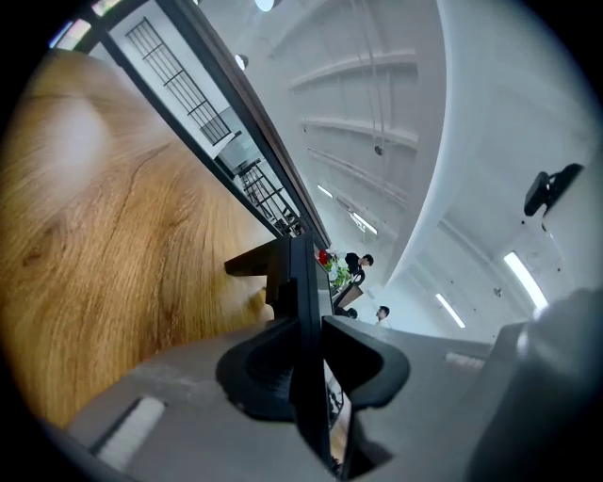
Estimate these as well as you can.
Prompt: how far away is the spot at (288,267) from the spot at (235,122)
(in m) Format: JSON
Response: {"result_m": 5.08}

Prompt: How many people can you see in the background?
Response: At least two

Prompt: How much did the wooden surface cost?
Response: I can't tell what the wooden surface cost from a photo.

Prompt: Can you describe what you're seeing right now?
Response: I see a tilted fisheye view of a bright room with a wood-grain surface on the left, my dark gripper in front, a white ceiling with lights, and people and a green plant in the background.

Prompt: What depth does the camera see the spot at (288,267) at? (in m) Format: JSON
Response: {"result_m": 0.12}

